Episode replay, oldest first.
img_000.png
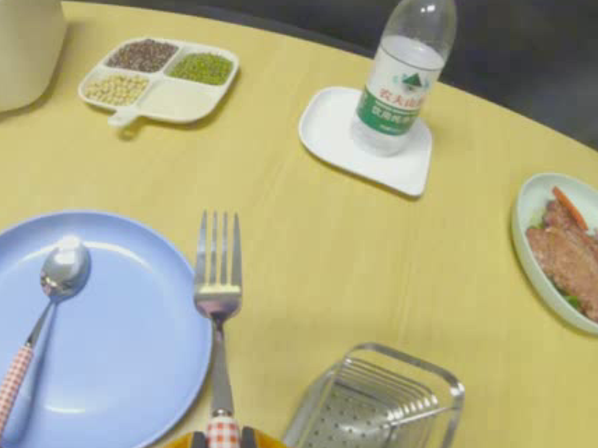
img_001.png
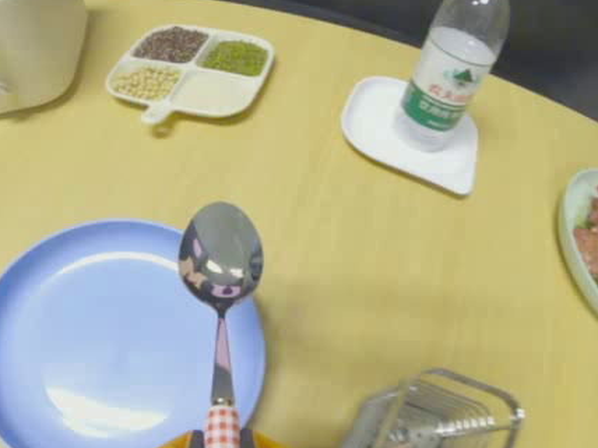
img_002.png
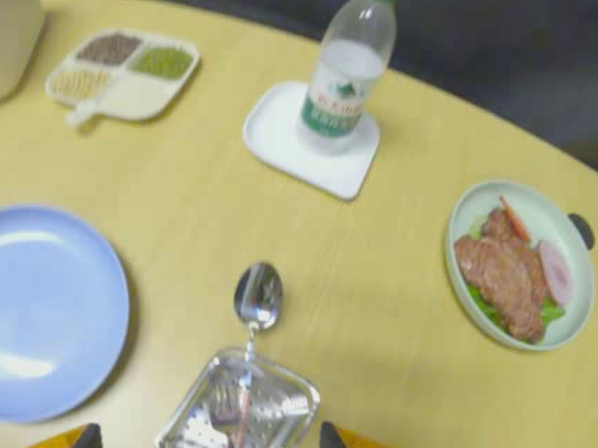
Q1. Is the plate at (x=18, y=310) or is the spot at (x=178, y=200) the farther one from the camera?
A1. the spot at (x=178, y=200)

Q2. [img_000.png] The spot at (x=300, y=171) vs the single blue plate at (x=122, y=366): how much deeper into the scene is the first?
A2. 15.0 centimetres

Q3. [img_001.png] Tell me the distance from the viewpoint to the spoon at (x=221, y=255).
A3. 19.2 centimetres

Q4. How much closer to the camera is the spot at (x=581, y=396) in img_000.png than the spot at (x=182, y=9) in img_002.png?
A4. 26.9 centimetres

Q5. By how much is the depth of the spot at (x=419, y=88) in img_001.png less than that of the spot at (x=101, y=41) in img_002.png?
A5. 12.0 centimetres

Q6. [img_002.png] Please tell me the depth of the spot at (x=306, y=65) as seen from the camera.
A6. 56.1 centimetres

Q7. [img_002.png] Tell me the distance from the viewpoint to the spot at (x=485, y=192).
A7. 46.5 centimetres

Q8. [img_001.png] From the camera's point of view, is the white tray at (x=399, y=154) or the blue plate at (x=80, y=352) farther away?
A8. the white tray

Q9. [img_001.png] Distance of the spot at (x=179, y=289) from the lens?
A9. 31.7 centimetres

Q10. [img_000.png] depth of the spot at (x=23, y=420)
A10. 24.2 centimetres

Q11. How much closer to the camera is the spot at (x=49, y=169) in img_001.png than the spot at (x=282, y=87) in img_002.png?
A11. 13.8 centimetres

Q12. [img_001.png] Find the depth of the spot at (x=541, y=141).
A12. 47.8 centimetres

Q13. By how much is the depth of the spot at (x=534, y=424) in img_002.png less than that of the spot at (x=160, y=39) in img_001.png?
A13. 11.5 centimetres

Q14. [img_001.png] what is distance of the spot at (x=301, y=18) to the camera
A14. 56.2 centimetres

